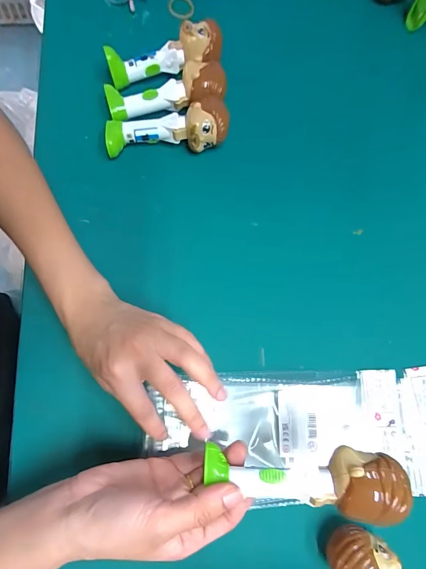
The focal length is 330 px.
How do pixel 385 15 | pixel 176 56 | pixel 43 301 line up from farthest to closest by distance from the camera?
pixel 385 15 → pixel 176 56 → pixel 43 301

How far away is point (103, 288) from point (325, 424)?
234 mm

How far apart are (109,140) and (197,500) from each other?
340 mm

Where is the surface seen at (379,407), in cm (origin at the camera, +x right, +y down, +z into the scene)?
(15.4, 12.2, 30.5)

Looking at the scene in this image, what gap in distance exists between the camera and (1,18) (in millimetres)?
1487

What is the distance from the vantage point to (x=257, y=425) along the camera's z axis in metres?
0.295

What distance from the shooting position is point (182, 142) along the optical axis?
1.264ft

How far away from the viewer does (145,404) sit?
226mm

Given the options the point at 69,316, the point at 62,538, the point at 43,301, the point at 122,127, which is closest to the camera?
the point at 62,538

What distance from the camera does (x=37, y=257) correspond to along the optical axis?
274 mm

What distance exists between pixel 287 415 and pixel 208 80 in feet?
1.114

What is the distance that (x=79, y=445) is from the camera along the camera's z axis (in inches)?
10.40

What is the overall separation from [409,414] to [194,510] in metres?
0.237

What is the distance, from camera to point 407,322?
14.91 inches

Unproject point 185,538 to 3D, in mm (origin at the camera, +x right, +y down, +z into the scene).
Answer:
(-18, 167, 185)

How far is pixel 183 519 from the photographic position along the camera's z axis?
0.559 feet

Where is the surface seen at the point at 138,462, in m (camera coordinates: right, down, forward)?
(-0.057, 0.139, 0.224)

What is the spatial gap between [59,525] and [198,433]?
0.104 m

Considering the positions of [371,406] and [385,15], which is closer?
[371,406]

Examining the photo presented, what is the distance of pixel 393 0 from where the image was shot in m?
0.502

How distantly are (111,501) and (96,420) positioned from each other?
110 mm

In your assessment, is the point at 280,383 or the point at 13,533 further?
the point at 280,383

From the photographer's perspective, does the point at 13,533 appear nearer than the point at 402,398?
Yes
